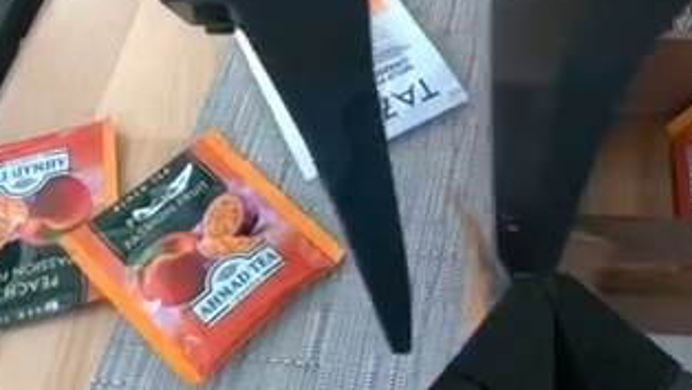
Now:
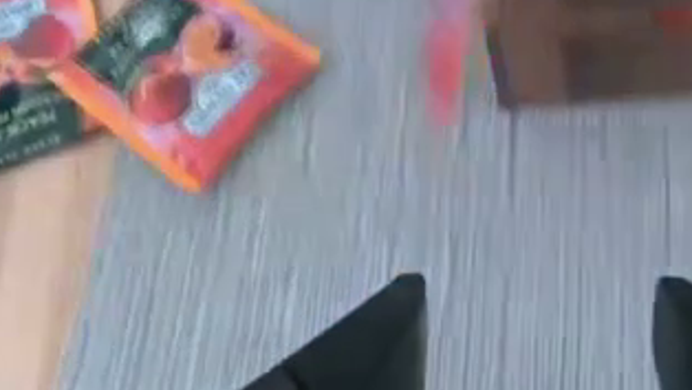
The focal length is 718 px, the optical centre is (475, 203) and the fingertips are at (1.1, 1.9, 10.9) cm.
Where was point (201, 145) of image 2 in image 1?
[208, 332]
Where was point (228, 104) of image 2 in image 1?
[241, 292]
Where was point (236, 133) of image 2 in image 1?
[246, 323]
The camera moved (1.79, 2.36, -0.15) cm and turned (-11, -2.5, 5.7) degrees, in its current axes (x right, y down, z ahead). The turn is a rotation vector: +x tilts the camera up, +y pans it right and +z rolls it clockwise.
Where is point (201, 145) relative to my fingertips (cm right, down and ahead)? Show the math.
Same point in image 1: (208, 332)
Lens distortion: small
With the camera's turn undone = (208, 332) rotated by (11, 2.5, -5.7) degrees = (255, 216)
Shift in y = 216 − 145 = 71 px
Pixels from centre = 216 − 203 = 13 px
Depth = (focal length × move down − pixels from centre × move ahead) ÷ shift = (718 × 2.36 − 13 × (-0.15)) ÷ 71 = (1694.48 − (-1.95)) ÷ 71 = 1696.43 ÷ 71 = 23.9 cm
Right of the camera = (x − centre x) × depth ÷ focal length = (201 − 475) × 23.9 ÷ 718 = -9.1 cm
Down from the camera = (y − centre y) × depth ÷ focal length = (145 − 203) × 23.9 ÷ 718 = -1.9 cm
From the fingertips = (right, down, depth) − fingertips = (-9.1, -1.9, 23.9) − (1.1, 1.9, 10.9) = (-10.2, -3.8, 13.0) cm
Between the fingers? no
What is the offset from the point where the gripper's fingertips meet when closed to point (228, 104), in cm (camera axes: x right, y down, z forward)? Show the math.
Same point in image 1: (241, 292)
Lens distortion: small
With the camera's turn undone = (241, 292) rotated by (11, 2.5, -5.7) degrees = (280, 174)
Shift in y = 174 − 104 = 70 px
Pixels from centre = 174 − 203 = -29 px
Depth = (focal length × move down − pixels from centre × move ahead) ÷ shift = (718 × 2.36 − (-29) × (-0.15)) ÷ 70 = (1694.48 − 4.35) ÷ 70 = 1690.13 ÷ 70 = 24.1 cm
Right of the camera = (x − centre x) × depth ÷ focal length = (228 − 475) × 24.1 ÷ 718 = -8.3 cm
Down from the camera = (y − centre y) × depth ÷ focal length = (104 − 203) × 24.1 ÷ 718 = -3.3 cm
From the fingertips = (right, down, depth) − fingertips = (-8.3, -3.3, 24.1) − (1.1, 1.9, 10.9) = (-9.4, -5.2, 13.2) cm
Between the fingers? no
